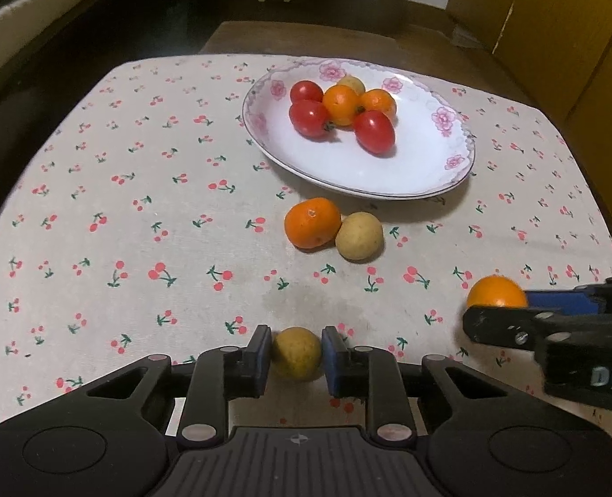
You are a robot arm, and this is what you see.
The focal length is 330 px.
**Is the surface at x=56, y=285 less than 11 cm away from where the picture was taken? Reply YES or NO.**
NO.

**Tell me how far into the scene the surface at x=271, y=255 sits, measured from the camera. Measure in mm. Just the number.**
207

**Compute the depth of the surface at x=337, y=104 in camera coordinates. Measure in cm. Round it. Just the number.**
25

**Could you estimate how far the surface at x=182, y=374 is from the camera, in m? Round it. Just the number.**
0.09

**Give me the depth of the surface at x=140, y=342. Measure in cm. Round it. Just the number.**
17

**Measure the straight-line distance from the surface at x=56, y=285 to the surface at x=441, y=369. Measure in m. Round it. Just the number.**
0.22

